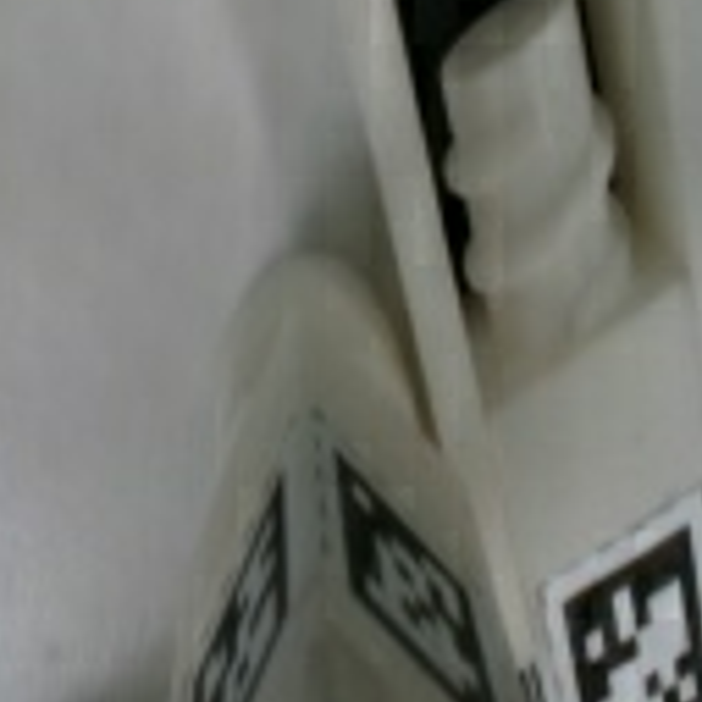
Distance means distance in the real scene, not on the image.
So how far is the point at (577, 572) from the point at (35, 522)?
Around 9.2 cm
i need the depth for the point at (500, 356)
Around 13.5 cm
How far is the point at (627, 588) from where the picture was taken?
Around 13.6 cm
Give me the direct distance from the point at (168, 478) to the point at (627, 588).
Around 7.6 cm
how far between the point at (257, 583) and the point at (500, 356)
Around 5.3 cm
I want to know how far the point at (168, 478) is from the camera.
Around 15.2 cm
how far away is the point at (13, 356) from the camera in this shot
Around 14.5 cm
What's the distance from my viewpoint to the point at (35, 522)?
Around 15.1 cm
